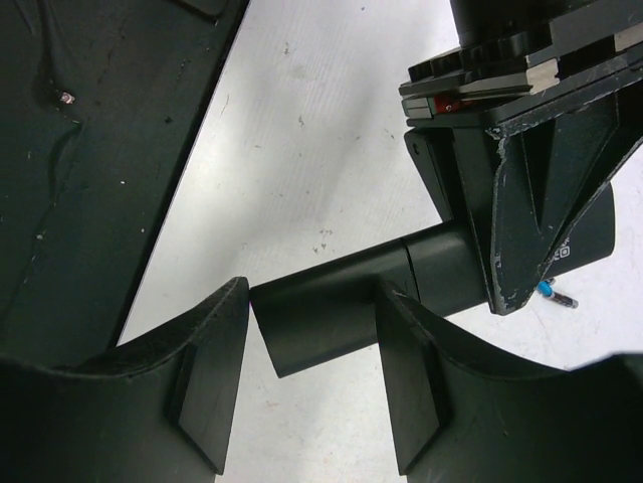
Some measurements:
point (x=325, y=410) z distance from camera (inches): 13.3
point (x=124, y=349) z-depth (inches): 3.2
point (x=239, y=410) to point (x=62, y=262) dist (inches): 6.6
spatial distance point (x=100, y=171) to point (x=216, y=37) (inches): 4.8
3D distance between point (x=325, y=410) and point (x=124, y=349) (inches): 11.3
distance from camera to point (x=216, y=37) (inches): 10.9
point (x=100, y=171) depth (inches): 10.3
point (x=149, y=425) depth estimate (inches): 2.5
